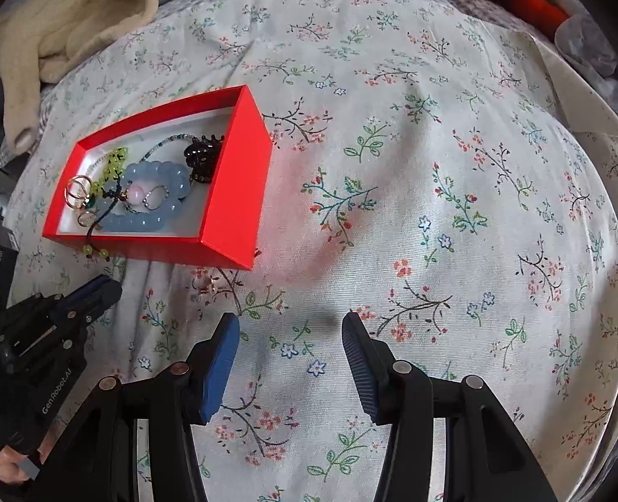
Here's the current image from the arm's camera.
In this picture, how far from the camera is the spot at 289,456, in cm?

Close to 10.7 centimetres.

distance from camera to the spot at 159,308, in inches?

Around 6.0 inches.

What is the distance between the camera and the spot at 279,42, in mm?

That's 239 millimetres.

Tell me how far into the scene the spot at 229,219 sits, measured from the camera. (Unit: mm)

The spot at 229,219 sits about 114 millimetres away.

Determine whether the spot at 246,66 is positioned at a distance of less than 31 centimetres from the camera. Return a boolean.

True

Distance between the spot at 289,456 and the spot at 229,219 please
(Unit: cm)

Around 13.2 centimetres.

